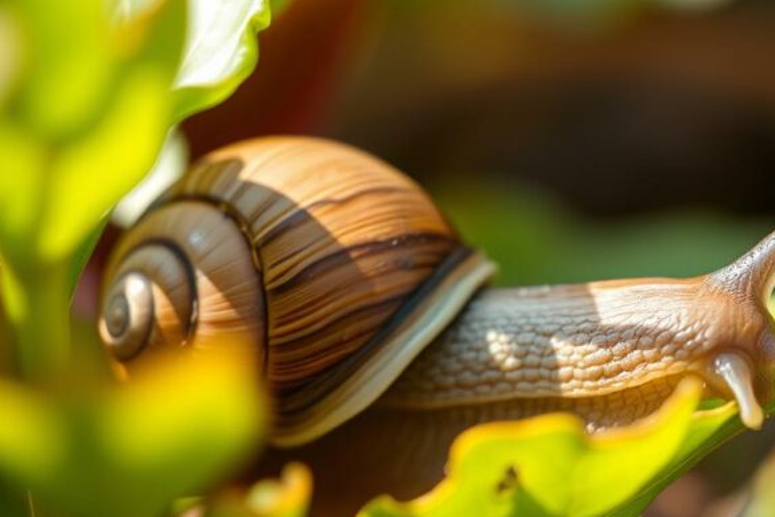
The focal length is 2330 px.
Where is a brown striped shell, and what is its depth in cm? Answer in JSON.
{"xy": [292, 272], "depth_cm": 19.5}
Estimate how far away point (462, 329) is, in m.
0.208
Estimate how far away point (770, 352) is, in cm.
19.0
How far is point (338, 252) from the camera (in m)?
0.197
